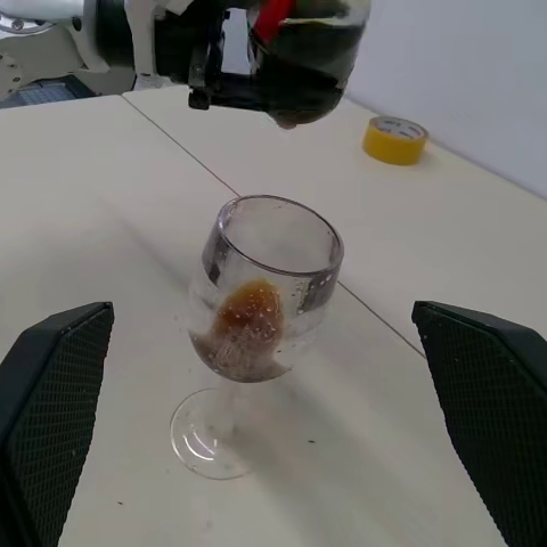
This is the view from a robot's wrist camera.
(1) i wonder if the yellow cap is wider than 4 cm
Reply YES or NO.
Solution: YES
